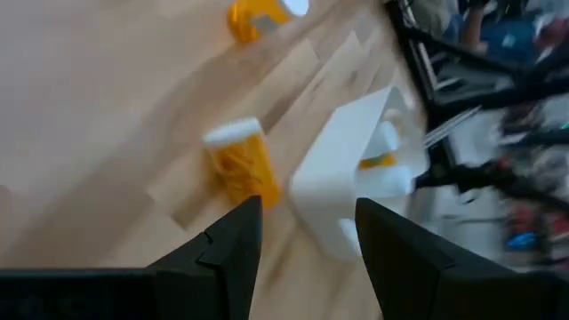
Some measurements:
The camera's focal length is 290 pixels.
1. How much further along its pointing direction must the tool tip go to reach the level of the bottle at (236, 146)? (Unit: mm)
107
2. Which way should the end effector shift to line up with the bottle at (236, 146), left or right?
left
